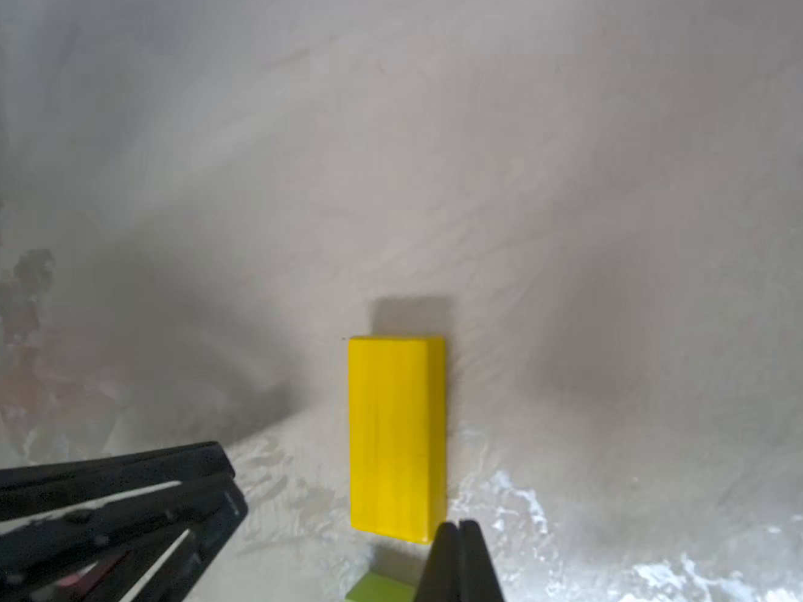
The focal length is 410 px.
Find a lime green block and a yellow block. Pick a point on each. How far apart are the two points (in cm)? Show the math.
Lime green block: at (378, 601), depth ≈ 13.9 cm
Yellow block: at (394, 365), depth ≈ 13.2 cm
Offset across the image ≈ 7.5 cm
Depth offset = 13.9 - 13.2 = 0.7 cm
Total distance = √(offset across the image² + depth offset²) = √(7.5² + 0.7²) = 7.5 cm
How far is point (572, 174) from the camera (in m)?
0.123
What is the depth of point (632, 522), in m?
0.120
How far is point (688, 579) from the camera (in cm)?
11.5
